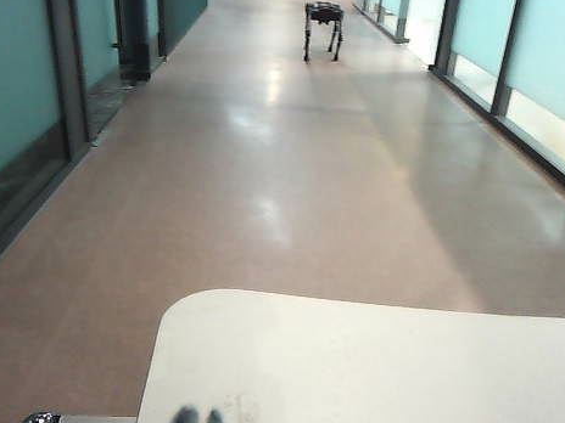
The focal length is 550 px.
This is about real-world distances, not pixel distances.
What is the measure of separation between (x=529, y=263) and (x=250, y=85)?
274.2 cm

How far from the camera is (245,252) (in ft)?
6.596

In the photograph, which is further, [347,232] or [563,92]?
[563,92]

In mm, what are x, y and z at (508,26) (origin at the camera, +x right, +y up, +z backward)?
(1404, 1158, -3543)

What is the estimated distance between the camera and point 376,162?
2912mm

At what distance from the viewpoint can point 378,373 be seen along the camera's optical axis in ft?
1.172

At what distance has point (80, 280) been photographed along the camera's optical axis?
70.00 inches

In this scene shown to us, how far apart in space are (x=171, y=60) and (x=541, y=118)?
315.7cm

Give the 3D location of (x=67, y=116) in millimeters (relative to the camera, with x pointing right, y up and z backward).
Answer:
(-1005, 448, -2545)

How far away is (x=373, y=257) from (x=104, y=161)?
4.809 ft

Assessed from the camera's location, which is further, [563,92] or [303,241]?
[563,92]

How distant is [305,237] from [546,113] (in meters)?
1.757

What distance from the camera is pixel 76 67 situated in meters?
2.604

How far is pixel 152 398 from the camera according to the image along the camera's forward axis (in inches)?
12.61

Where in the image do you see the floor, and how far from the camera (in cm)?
(256, 162), 283.8 cm

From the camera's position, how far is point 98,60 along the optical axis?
3.089 m

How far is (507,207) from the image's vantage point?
8.225ft

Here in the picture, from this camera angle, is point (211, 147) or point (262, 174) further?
point (211, 147)
